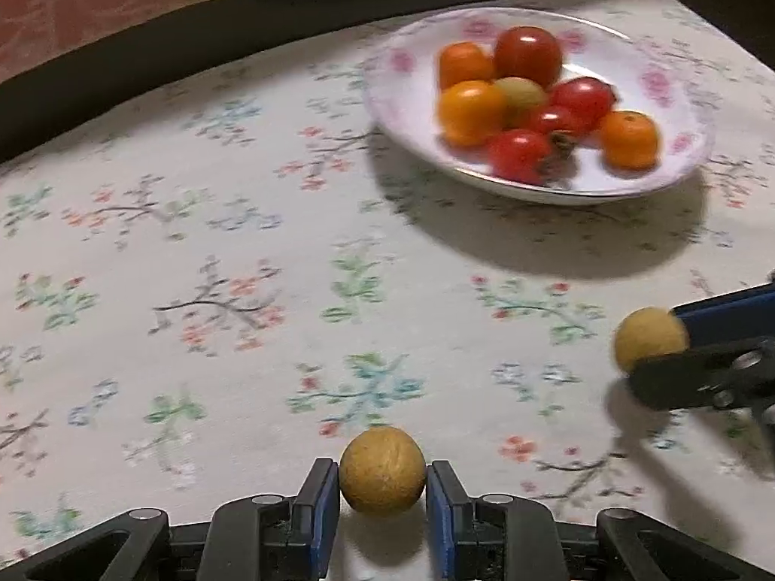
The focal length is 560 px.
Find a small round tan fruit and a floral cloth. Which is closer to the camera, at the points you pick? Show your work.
Small round tan fruit: at (381, 470), depth: about 14.1 cm
Floral cloth: at (125, 288), depth: about 23.1 cm
Compare the depths: 14.1 < 23.1
Answer: small round tan fruit
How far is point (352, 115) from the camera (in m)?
0.295
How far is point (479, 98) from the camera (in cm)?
24.5
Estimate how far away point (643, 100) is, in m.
0.275
